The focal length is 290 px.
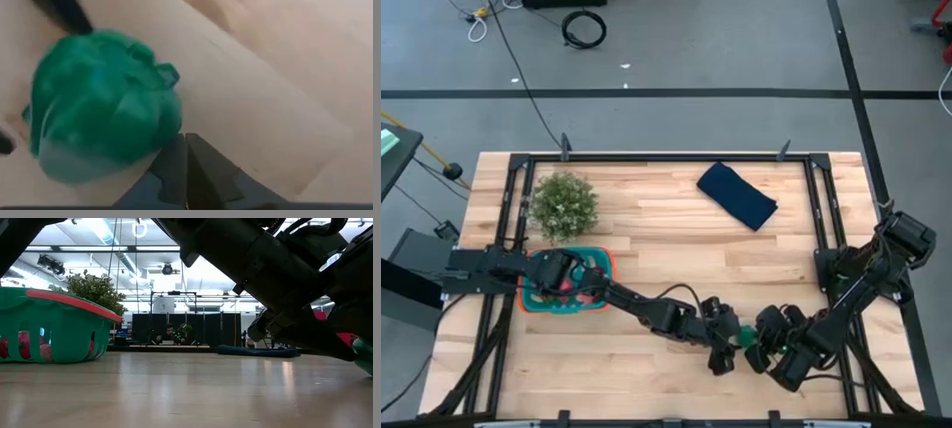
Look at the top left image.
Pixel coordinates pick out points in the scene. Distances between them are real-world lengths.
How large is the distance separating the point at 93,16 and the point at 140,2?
2.3 centimetres

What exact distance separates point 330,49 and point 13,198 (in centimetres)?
14.7

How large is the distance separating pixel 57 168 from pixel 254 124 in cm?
7.3

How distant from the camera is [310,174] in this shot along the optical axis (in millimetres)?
110

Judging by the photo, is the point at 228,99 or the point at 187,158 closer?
the point at 187,158

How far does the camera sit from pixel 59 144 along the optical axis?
0.084m

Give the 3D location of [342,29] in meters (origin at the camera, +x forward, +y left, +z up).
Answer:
(0.113, -0.059, 0.029)

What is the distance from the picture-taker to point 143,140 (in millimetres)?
90

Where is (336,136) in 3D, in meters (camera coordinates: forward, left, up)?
(0.110, -0.054, -0.011)

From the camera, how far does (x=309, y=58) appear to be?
0.114m

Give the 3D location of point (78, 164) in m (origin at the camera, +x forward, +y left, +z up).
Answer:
(0.091, 0.035, -0.019)

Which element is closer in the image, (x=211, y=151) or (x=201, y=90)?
(x=211, y=151)

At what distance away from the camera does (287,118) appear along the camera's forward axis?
0.369 feet

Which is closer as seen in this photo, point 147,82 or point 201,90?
point 147,82

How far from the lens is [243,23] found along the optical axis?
118mm

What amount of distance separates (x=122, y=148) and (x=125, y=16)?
0.209 ft

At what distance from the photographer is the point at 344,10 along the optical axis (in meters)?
0.114

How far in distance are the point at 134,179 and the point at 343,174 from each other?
0.078 m

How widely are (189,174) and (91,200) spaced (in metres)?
0.057

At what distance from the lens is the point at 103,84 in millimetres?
83

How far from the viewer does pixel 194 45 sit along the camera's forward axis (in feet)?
0.391
